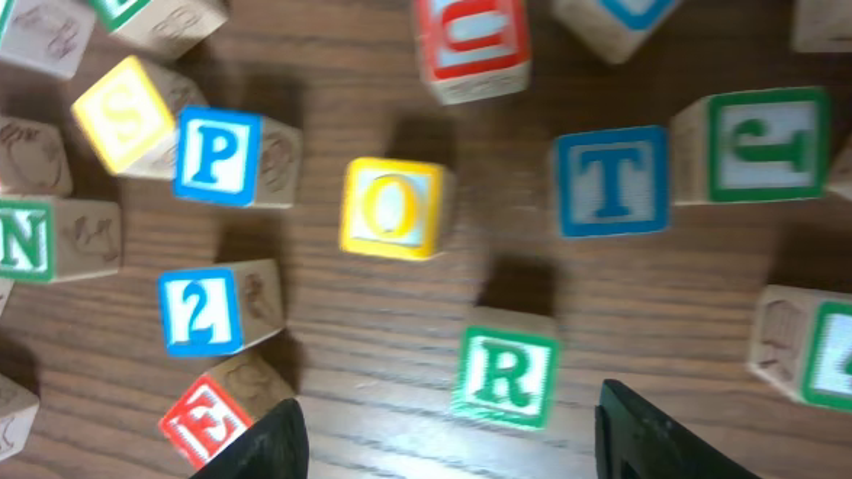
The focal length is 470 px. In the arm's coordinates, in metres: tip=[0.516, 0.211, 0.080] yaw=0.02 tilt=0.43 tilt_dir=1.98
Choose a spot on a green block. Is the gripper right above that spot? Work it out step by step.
Green block: pixel (18, 219)
Spot straight below the gripper: (467, 365)
Error right in the image ≈ -0.165 m
Error up in the image ≈ 0.045 m
Image right, in the arm's axes = (cos(yaw), sin(yaw)) = (cos(0.02), sin(0.02)) = (1.000, 0.020)
Image up, in the arm's axes = (-sin(yaw), cos(yaw)) = (-0.020, 1.000)
Move = error right * image right + error up * image up = -0.165 * (1.000, 0.020) + 0.045 * (-0.020, 1.000) = (-0.166, 0.042) m
Goal = tip + move = (0.516, 0.211) + (-0.166, 0.042) = (0.350, 0.253) m
Length of the move = sqrt((-0.166)^2 + 0.042^2) = 0.171 m
Lined up (within 0.02 m)? 0.171 >= 0.02, so no
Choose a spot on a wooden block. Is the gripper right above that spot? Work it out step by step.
Wooden block: pixel (128, 109)
Spot straight below the gripper: (467, 365)
Error right in the image ≈ -0.115 m
Error up in the image ≈ 0.083 m
Image right, in the arm's axes = (cos(yaw), sin(yaw)) = (cos(0.02), sin(0.02)) = (1.000, 0.020)
Image up, in the arm's axes = (-sin(yaw), cos(yaw)) = (-0.020, 1.000)
Move = error right * image right + error up * image up = -0.115 * (1.000, 0.020) + 0.083 * (-0.020, 1.000) = (-0.117, 0.081) m
Goal = tip + move = (0.516, 0.211) + (-0.117, 0.081) = (0.399, 0.292) m
Length of the move = sqrt((-0.117)^2 + 0.081^2) = 0.142 m
Lined up (within 0.02 m)? 0.142 >= 0.02, so no
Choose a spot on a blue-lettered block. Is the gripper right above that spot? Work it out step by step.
Blue-lettered block: pixel (608, 161)
Spot straight below the gripper: (467, 365)
Error right in the image ≈ 0.041 m
Error up in the image ≈ 0.061 m
Image right, in the arm's axes = (cos(yaw), sin(yaw)) = (cos(0.02), sin(0.02)) = (1.000, 0.020)
Image up, in the arm's axes = (-sin(yaw), cos(yaw)) = (-0.020, 1.000)
Move = error right * image right + error up * image up = 0.041 * (1.000, 0.020) + 0.061 * (-0.020, 1.000) = (0.040, 0.062) m
Goal = tip + move = (0.516, 0.211) + (0.040, 0.062) = (0.556, 0.273) m
Length of the move = sqrt(0.040^2 + 0.062^2) = 0.074 m
Lined up (within 0.02 m)? 0.074 >= 0.02, so no
